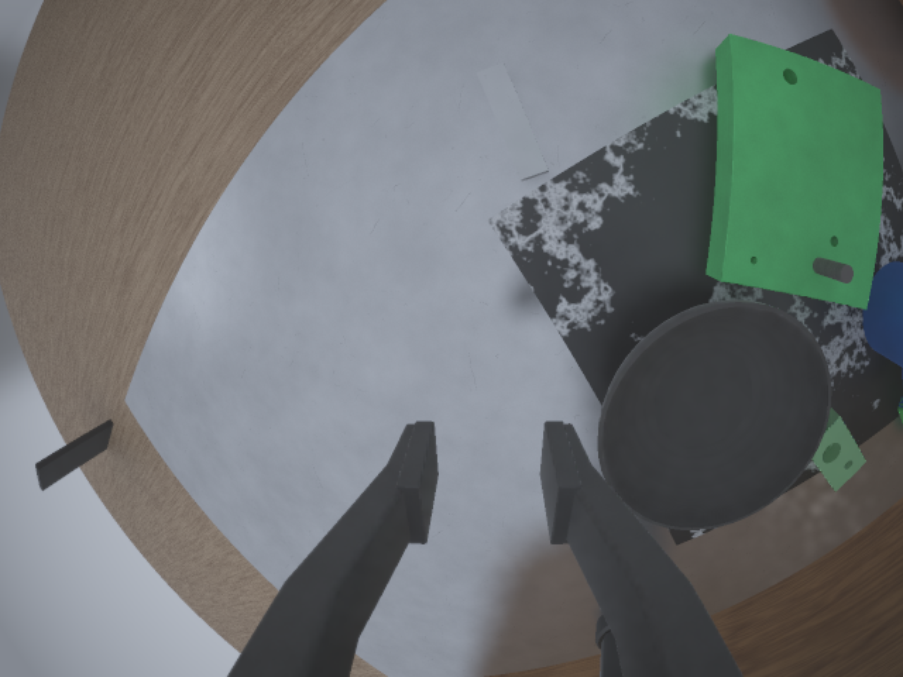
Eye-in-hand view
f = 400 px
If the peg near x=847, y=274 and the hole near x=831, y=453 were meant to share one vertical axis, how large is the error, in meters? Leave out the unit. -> 0.15
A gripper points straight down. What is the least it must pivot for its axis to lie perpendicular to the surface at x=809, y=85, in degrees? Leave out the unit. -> 0
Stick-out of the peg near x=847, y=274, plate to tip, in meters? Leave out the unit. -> 0.03
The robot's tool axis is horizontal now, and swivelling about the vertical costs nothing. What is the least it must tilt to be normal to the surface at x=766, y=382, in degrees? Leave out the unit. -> 62
